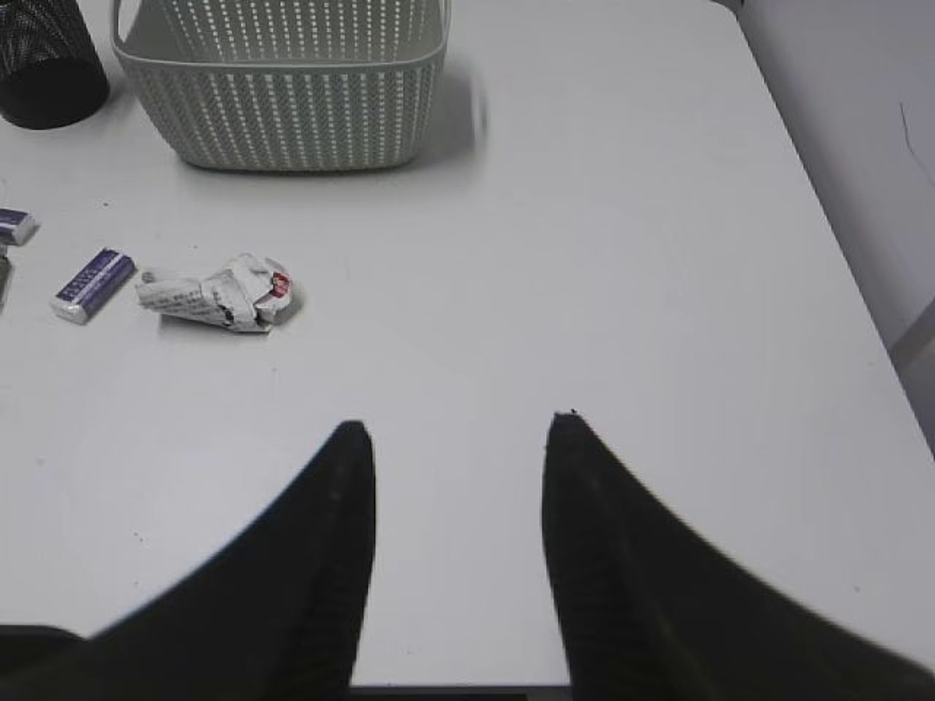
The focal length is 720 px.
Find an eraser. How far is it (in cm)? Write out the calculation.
Position in the image: (111, 269)
Edge pixels: (62, 317), (123, 256)
Size in the image = √((123 - 62)² + (317 - 256)²) = 86 px
Actual size ≈ 4.8 cm
Depth = focal length · actual size / size in the image = 720 · 4.8 / 86 = 40.2 cm
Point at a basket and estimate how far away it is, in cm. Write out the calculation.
Position in the image: (249, 83)
Edge pixels: (133, 85), (436, 85)
Size in the image = 436 - 133 = 303 px
Actual size ≈ 18.4 cm
Depth = focal length · actual size / size in the image = 720 · 18.4 / 303 = 43.7 cm
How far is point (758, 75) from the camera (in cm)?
59.5
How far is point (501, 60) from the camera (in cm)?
59.5
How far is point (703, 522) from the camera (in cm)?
36.0
